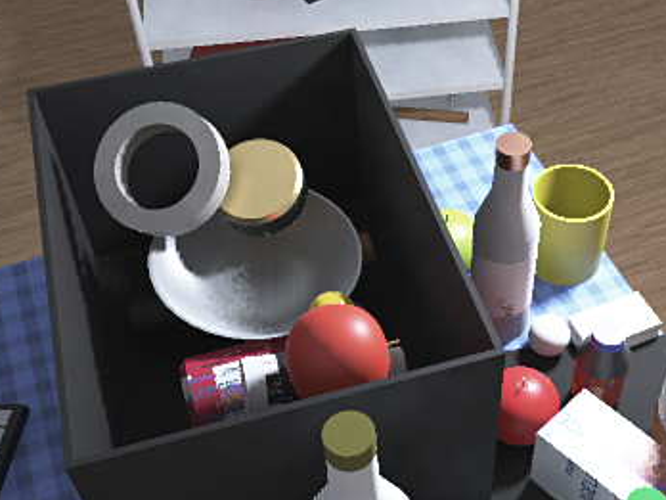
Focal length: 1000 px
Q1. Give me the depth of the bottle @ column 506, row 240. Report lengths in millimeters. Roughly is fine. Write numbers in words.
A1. Eight hundred sixty millimetres.

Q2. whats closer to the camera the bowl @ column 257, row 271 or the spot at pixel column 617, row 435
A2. The spot at pixel column 617, row 435.

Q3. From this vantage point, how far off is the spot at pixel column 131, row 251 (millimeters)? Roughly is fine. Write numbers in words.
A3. One thousand seventy-five millimetres.

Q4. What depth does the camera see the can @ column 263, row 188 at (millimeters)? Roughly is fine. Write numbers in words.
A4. Eight hundred ninety-four millimetres.

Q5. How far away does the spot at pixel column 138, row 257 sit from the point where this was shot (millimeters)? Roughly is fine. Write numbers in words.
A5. One thousand sixty-nine millimetres.

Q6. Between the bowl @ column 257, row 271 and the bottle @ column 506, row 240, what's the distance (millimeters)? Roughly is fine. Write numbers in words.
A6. Two hundred twenty-eight millimetres.

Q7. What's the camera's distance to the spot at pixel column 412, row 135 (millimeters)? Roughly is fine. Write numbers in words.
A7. Two thousand one hundred five millimetres.

